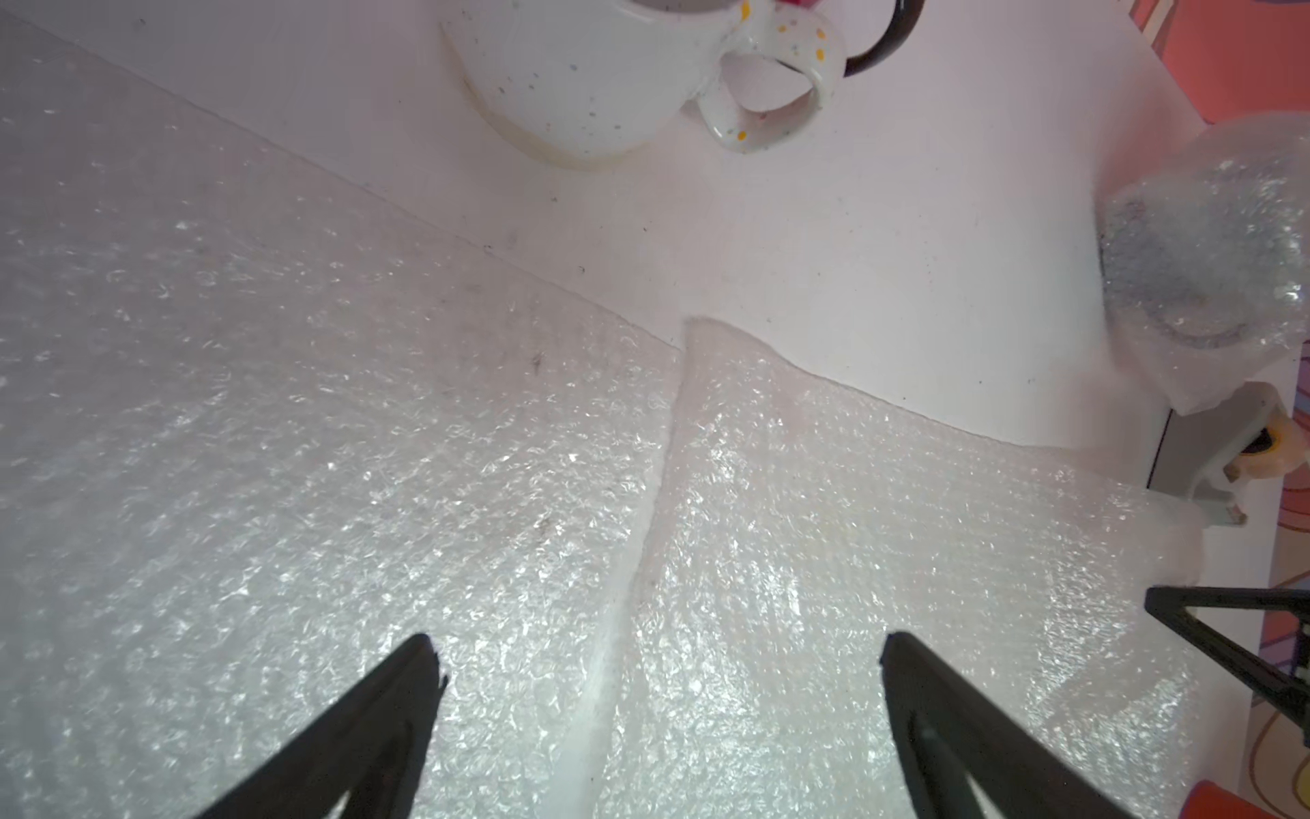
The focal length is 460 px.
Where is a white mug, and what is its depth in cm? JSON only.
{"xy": [596, 78], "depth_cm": 12.0}
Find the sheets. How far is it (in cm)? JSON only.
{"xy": [656, 643], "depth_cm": 20.3}
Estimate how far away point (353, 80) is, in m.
0.155
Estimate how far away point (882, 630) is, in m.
0.259
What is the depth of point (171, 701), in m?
0.139
